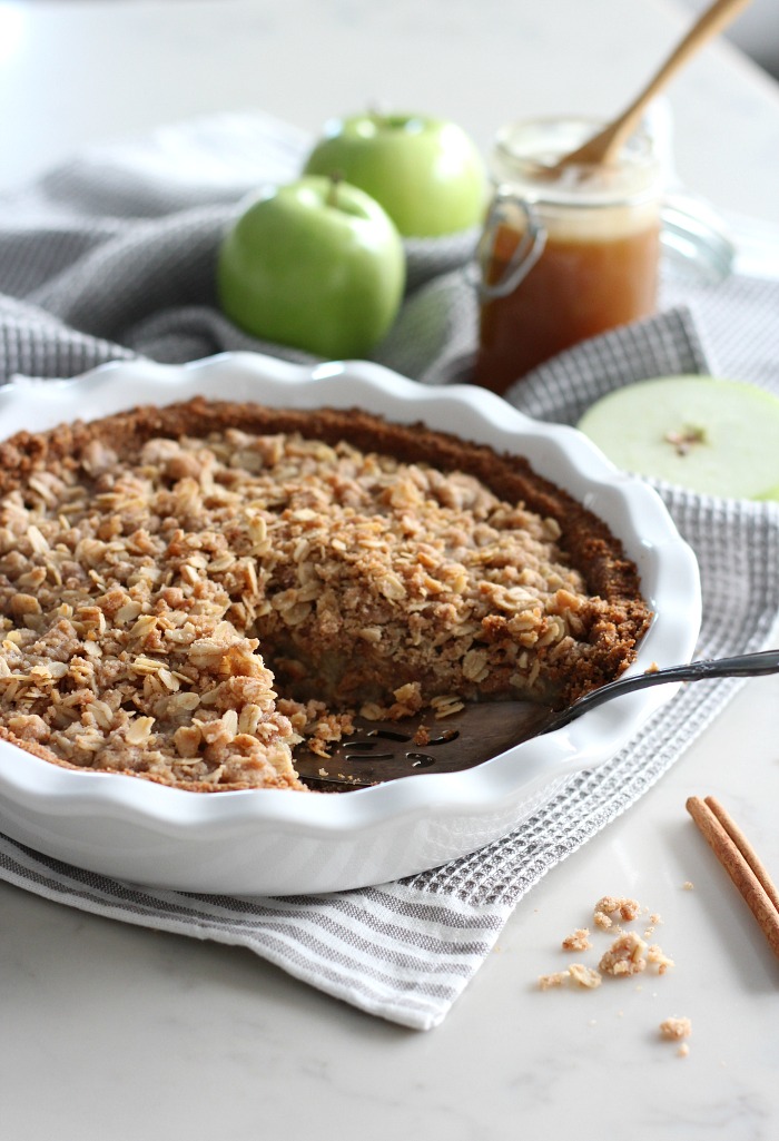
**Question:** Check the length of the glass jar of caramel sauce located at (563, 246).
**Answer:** 11.5cm

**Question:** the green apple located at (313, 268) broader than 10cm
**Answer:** No

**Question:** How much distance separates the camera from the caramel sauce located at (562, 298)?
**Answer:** 82.9cm

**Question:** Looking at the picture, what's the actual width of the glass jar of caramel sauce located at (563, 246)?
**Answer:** 7.3cm

